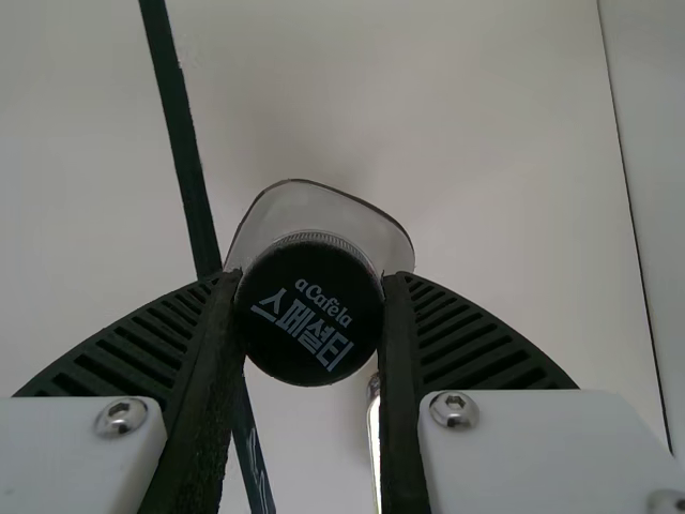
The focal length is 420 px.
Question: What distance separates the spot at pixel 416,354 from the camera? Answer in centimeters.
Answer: Approximately 8.5 cm

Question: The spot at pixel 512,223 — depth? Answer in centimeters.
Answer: Approximately 30.4 cm

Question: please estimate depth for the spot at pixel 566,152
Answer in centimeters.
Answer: Approximately 30.1 cm

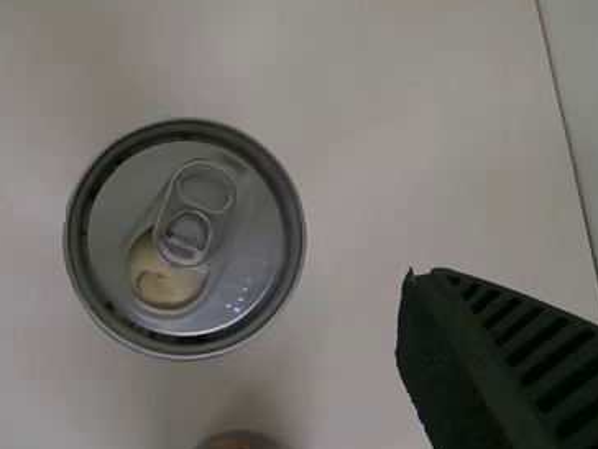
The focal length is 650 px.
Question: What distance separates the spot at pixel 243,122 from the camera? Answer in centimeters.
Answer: Approximately 29.9 cm

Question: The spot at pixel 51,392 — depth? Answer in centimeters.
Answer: Approximately 27.7 cm

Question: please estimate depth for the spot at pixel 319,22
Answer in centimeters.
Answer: Approximately 30.8 cm

